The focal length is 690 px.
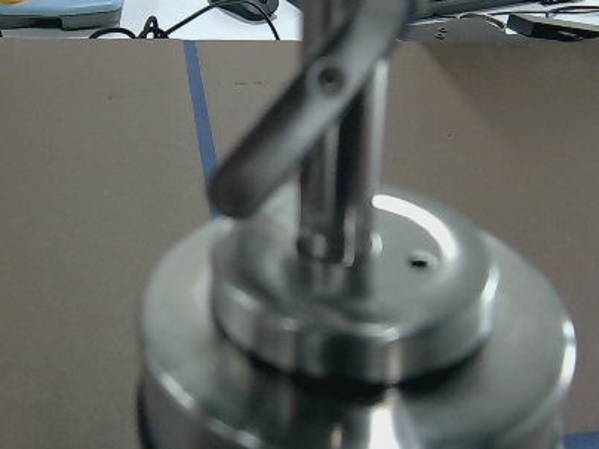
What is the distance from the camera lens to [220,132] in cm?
45.9

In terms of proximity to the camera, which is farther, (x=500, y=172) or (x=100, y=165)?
(x=500, y=172)

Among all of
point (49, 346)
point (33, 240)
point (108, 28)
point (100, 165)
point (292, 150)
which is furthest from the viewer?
point (108, 28)

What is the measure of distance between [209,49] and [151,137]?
0.146 meters

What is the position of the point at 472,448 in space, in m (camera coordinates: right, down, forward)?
(0.032, 0.042, 0.134)

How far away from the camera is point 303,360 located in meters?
0.138

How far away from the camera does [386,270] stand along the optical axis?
15.0 centimetres

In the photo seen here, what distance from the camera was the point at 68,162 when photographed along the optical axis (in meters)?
0.412

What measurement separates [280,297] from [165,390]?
0.031 metres

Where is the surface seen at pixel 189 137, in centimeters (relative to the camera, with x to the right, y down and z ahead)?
(-7.3, -5.8, 45.0)

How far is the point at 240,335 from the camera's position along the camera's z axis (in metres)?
0.143

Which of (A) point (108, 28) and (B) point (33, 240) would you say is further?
(A) point (108, 28)

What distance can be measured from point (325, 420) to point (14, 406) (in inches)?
7.49

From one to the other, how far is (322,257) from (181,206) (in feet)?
0.823

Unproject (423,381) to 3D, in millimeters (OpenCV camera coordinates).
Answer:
(25, 32, 142)

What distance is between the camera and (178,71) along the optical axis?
0.522m

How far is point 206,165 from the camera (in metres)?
0.427

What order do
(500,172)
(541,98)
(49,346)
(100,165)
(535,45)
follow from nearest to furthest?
(49,346) → (100,165) → (500,172) → (541,98) → (535,45)

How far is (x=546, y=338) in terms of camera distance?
15.5cm

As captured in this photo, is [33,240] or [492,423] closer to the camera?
[492,423]

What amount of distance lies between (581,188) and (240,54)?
0.278 m

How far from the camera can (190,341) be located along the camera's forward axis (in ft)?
0.486

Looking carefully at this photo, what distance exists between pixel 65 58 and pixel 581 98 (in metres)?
0.413
